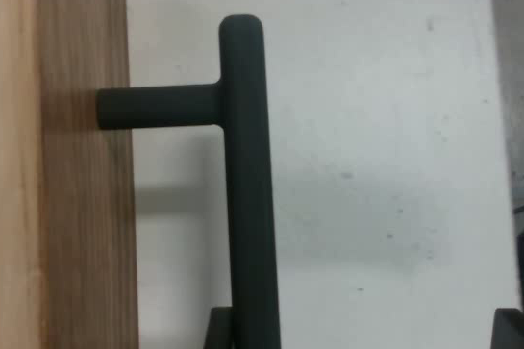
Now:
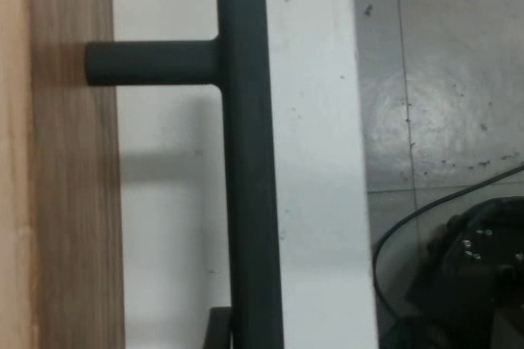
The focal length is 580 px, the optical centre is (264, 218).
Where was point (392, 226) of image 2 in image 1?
hidden
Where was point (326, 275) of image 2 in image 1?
[475, 294]
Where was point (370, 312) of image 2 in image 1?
hidden
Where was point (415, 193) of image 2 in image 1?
hidden
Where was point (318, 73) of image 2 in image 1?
[462, 97]
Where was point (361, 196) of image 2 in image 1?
[508, 216]
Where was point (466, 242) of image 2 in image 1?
out of view
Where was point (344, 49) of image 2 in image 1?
[487, 74]
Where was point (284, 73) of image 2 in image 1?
[428, 98]
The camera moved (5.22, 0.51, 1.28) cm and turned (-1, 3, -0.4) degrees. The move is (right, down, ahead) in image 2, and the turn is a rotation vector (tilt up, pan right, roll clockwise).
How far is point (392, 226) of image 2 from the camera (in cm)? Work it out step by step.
Same point in image 1: hidden, so can't triangulate
Depth ≈ 83.1 cm
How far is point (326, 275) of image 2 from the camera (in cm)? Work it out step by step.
Same point in image 1: (475, 294)
Lens distortion: small
Without the rotation = (475, 294) rotated by (1, -3, 0.4) degrees = (440, 284)
Disparity in x = 440 - 326 = 114 px
Pixels from centre = 440 - 264 = 176 px
Depth = (focal length · move right - pixels from centre · move ahead) / disparity = (580 · 5.22 - 176 · 1.28) / 114 = (3027.6 - 225.28) / 114 = 2802.32 / 114 = 24.6 cm
